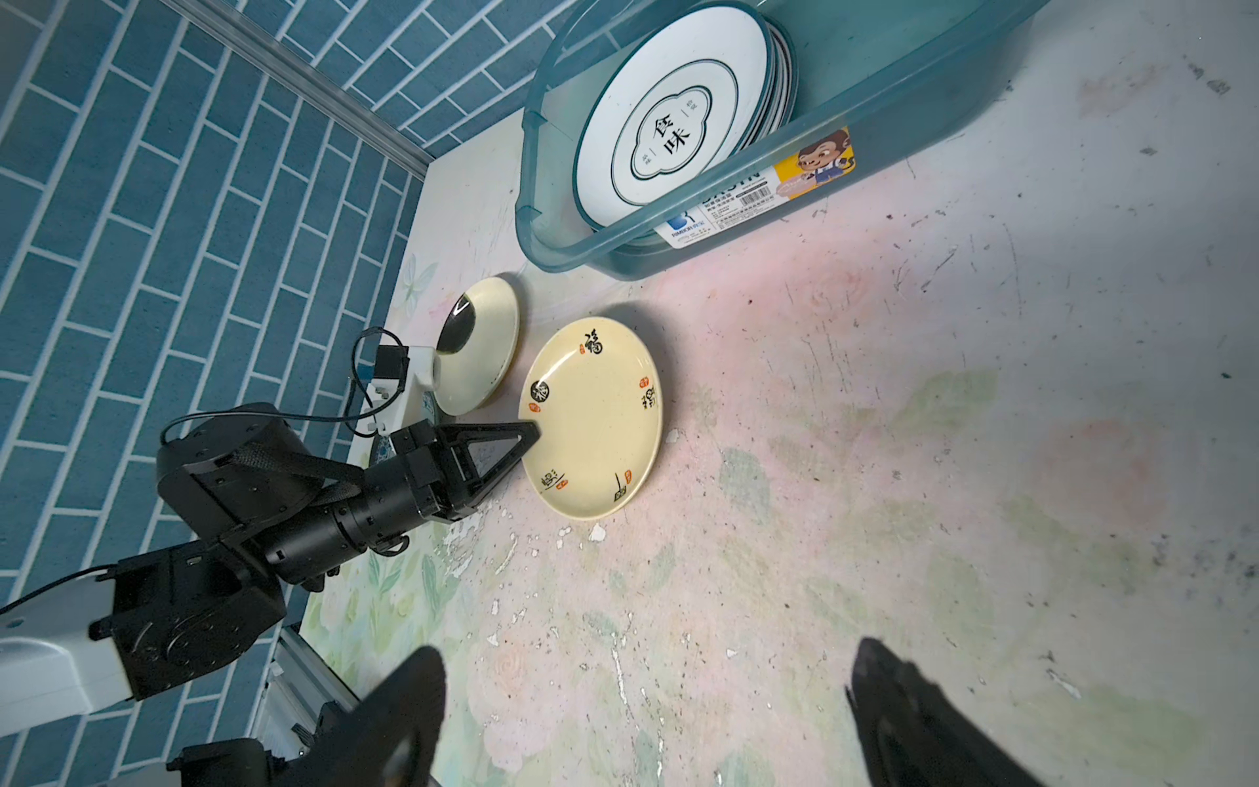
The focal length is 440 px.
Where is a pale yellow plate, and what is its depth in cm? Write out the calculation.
Position in the image: (592, 403)
Endpoints: (582, 319), (600, 517)
Size in pixels = √((600 − 582)² + (517 − 319)²) = 199 px
Real size ≈ 16.1 cm
Distance from the camera = focal length × real size / size in pixels = 440 × 16.1 / 199 = 35.6 cm
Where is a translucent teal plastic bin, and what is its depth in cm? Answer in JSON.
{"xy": [902, 67], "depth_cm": 20.5}
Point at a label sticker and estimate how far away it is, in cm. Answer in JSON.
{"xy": [823, 162], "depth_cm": 26.2}
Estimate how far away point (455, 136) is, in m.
0.714
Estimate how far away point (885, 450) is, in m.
0.245
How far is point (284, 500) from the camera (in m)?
0.284
